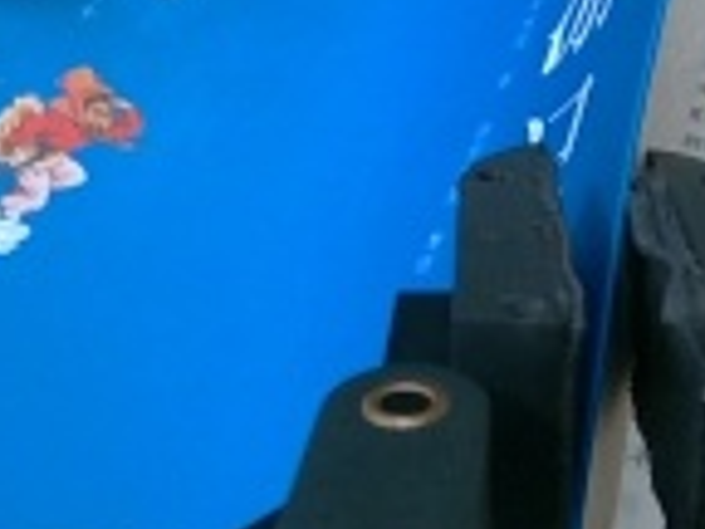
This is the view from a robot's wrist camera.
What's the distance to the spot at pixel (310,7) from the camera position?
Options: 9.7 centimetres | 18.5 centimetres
18.5 centimetres

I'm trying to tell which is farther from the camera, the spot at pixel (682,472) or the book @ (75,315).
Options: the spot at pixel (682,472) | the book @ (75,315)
the book @ (75,315)

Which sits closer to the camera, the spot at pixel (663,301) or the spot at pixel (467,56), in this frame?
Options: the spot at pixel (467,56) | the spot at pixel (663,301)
the spot at pixel (663,301)

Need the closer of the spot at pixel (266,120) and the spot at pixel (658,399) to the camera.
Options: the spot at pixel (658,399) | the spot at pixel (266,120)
the spot at pixel (658,399)

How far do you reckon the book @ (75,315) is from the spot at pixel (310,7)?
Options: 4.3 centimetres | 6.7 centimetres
6.7 centimetres

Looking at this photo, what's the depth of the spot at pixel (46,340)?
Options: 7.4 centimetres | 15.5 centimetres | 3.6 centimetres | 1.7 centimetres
15.5 centimetres

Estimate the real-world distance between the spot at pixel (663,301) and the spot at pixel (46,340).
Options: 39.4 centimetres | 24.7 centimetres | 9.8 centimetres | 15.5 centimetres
9.8 centimetres

